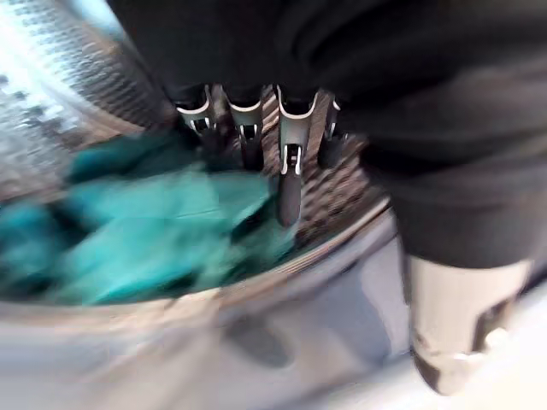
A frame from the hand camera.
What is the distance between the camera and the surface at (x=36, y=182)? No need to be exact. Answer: 11 cm
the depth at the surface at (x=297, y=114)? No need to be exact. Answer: 11 cm
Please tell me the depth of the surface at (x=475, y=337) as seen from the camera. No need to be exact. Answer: 7 cm
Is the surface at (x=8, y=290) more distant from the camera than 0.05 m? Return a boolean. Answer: True
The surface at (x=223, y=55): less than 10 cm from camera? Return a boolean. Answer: True
